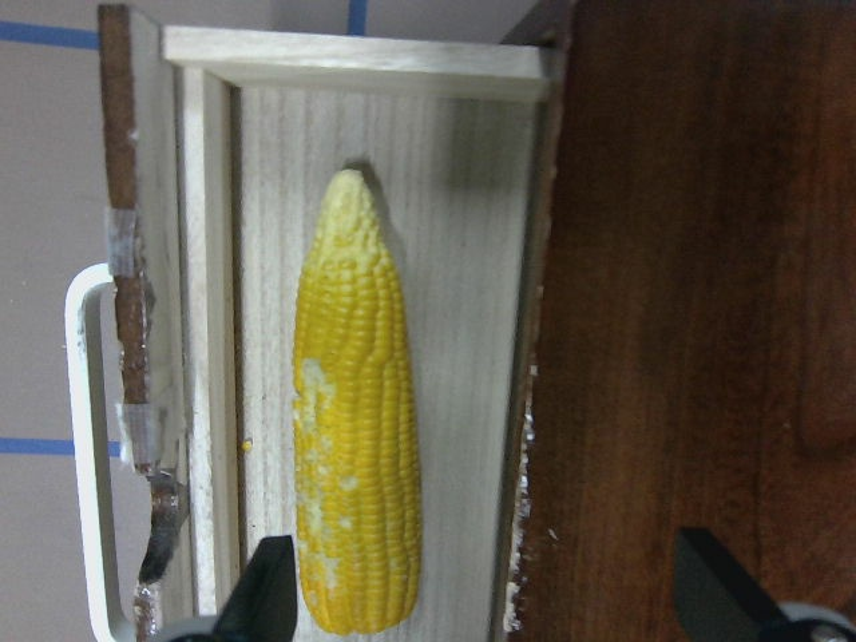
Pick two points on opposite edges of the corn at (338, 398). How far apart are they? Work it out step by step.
Physical span ≈ 4.6 cm
Opposite edges: (293, 400), (413, 395)
Span in pixels = √((413 − 293)² + (400 − 395)²) = 120 px
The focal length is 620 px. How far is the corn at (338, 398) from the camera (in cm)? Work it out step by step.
Distance from the camera = focal length × physical span / span in pixels = 620 × 4.6 / 120 = 23.8 cm
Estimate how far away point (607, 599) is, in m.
0.207
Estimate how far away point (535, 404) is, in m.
0.192
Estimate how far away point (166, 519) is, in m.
0.229
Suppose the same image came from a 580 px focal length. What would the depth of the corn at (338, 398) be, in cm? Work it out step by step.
Distance from the camera = focal length × physical span / span in pixels = 580 × 4.6 / 120 = 22.2 cm
